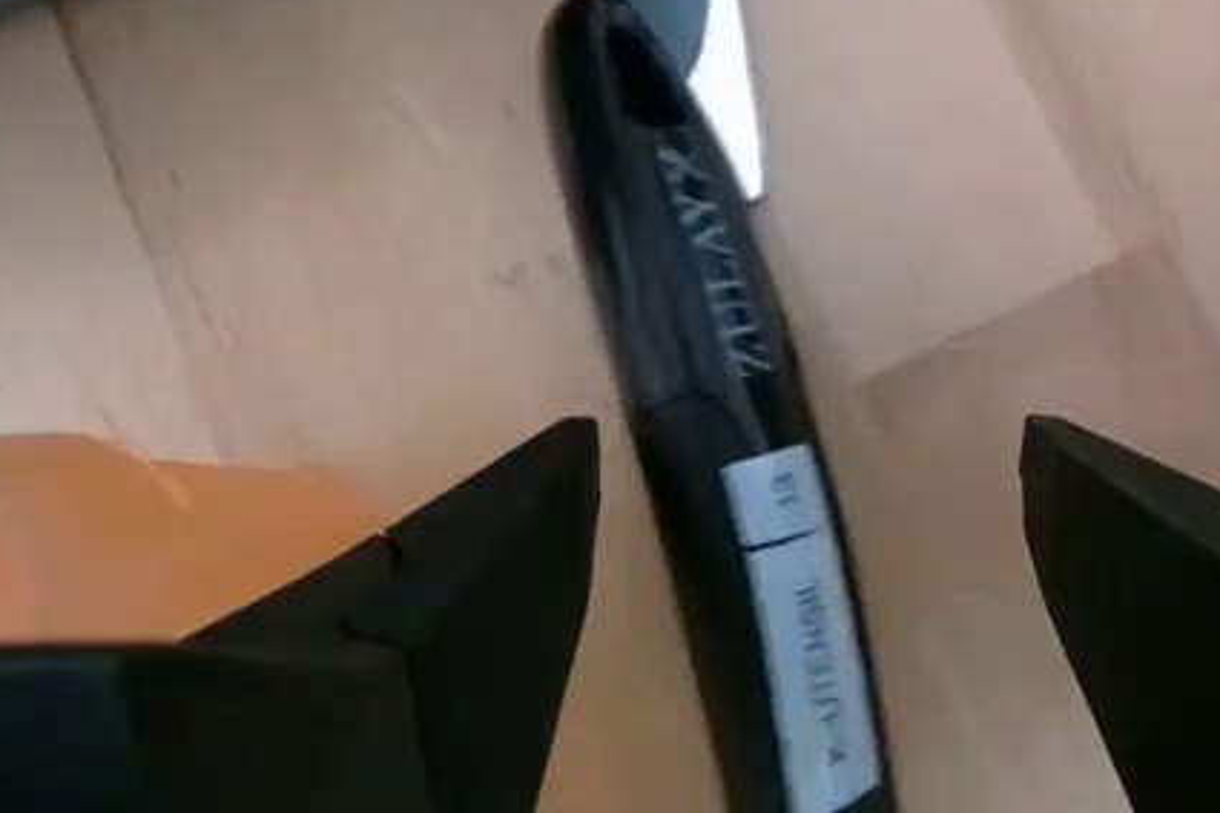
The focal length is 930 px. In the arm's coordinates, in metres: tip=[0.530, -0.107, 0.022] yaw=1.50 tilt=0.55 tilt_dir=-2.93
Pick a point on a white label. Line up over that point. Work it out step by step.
White label: pixel (802, 621)
Going straight down, the gripper lands at: (817, 466)
Error right in the picture: about -0.002 m
Error up in the picture: about -0.017 m
Picture right, in the arm's axes = (cos(yaw), sin(yaw)) = (cos(1.50), sin(1.50)) = (0.071, 0.997)
Picture up, in the arm's axes = (-sin(yaw), cos(yaw)) = (-0.997, 0.071)
Move = error right * picture right + error up * picture up = -0.002 * (0.071, 0.997) + (-0.017) * (-0.997, 0.071) = (0.017, -0.003) m
New position = tip + move = (0.530, -0.107) + (0.017, -0.003) = (0.547, -0.110) m
Distance to move = sqrt(0.017^2 + (-0.003)^2) = 0.017 m
Lined up already (within 0.02 m)? 0.017 < 0.02, so yes
